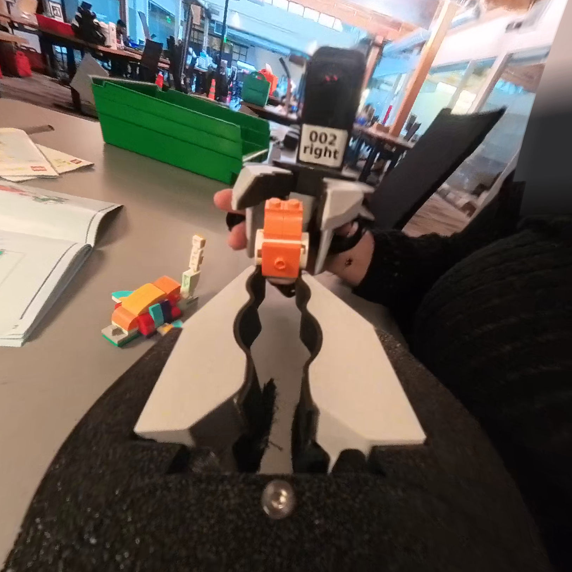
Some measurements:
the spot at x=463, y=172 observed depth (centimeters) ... 474
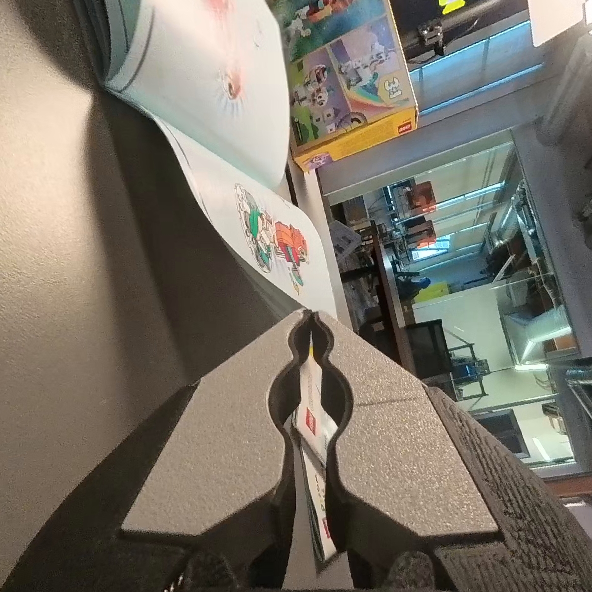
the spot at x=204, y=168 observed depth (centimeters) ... 19
